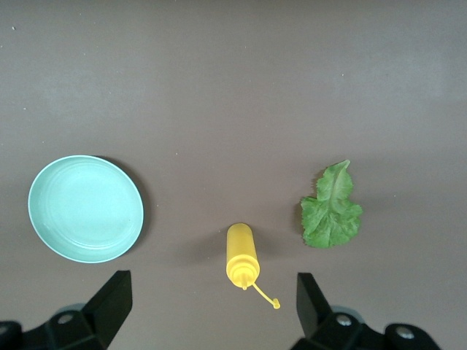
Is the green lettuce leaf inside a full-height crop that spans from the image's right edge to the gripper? yes
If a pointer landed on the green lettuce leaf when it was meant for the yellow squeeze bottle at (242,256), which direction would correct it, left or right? left
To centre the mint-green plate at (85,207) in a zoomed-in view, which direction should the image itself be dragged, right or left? right
